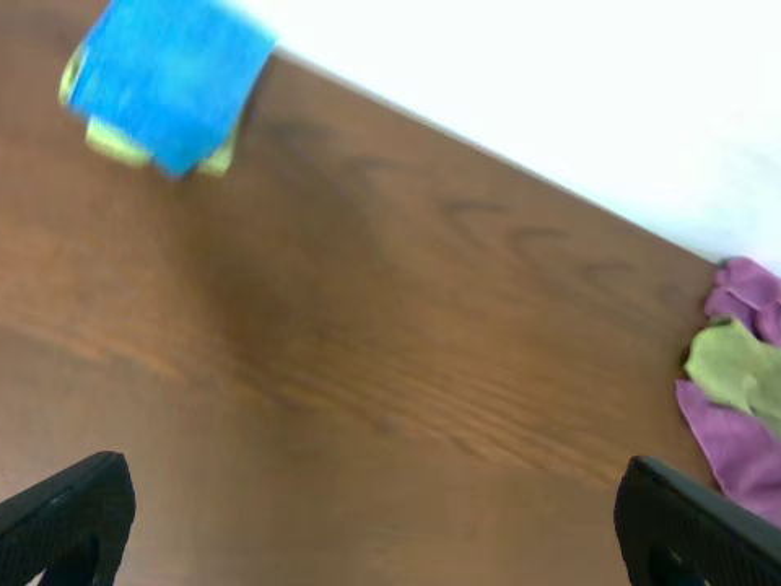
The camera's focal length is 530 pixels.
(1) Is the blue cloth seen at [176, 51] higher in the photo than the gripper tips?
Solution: Yes.
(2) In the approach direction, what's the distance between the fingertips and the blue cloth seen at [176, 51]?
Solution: I'd say 39.9 cm.
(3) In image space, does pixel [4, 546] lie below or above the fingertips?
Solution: In the photo, pixel [4, 546] is below the fingertips.
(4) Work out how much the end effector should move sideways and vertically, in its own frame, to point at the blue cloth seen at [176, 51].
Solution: You'd move 15.8 cm to the left and 6.1 cm up.
